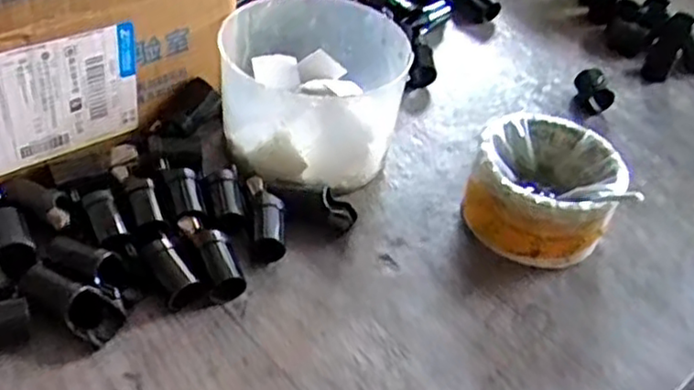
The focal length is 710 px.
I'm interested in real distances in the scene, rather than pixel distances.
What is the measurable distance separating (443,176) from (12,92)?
26.0cm

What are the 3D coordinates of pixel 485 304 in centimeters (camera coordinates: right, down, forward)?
(7.7, 6.0, 39.3)

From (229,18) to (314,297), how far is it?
0.183 meters

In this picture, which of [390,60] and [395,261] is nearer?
[395,261]

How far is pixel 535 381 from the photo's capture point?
361mm

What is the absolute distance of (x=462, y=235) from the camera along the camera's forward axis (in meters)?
0.431

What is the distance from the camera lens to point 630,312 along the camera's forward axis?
0.400 meters

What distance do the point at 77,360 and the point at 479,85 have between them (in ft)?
1.136

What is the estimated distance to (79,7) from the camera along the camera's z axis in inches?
14.36

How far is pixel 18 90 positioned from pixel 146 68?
0.246 ft

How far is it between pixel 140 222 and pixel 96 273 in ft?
0.136

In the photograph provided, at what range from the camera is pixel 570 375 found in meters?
0.366

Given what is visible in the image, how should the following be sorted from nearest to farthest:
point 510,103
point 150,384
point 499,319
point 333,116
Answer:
point 150,384, point 499,319, point 333,116, point 510,103

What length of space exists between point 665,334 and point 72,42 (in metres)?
0.356

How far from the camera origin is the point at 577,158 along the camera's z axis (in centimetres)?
44.1

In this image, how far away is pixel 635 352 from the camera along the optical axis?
0.380 meters

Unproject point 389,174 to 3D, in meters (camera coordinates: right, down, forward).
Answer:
(0.028, -0.013, 0.462)

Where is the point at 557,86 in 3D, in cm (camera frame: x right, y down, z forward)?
(16.3, -8.4, 55.1)

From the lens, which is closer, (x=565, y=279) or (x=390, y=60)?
(x=565, y=279)

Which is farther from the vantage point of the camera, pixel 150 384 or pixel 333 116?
pixel 333 116

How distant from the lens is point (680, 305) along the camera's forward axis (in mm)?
406

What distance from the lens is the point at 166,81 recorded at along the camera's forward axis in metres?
0.438

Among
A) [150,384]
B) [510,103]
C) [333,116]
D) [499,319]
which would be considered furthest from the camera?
[510,103]
